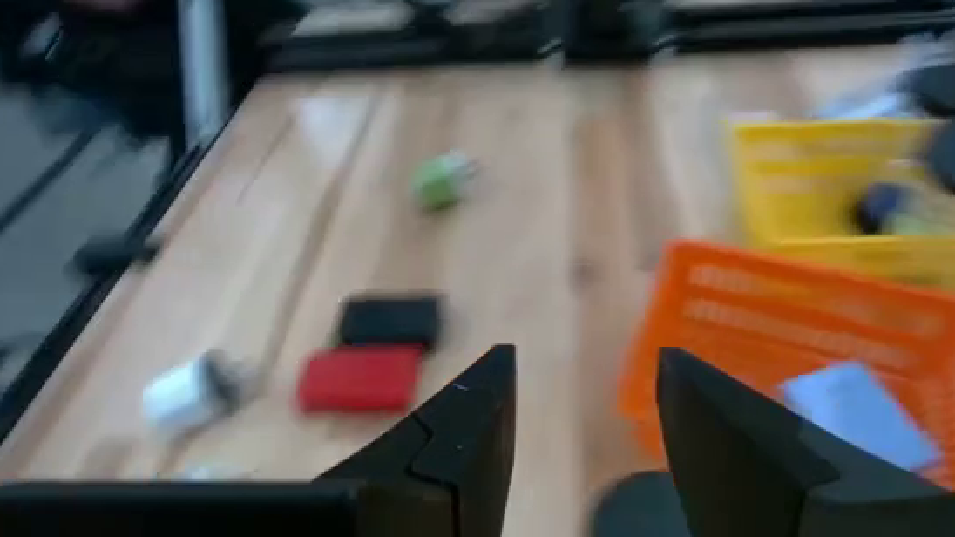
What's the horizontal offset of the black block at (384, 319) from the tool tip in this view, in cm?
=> 10.0 cm to the left
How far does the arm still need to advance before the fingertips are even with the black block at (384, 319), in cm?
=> approximately 21.0 cm
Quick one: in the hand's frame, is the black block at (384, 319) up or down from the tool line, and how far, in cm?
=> 8.8 cm down
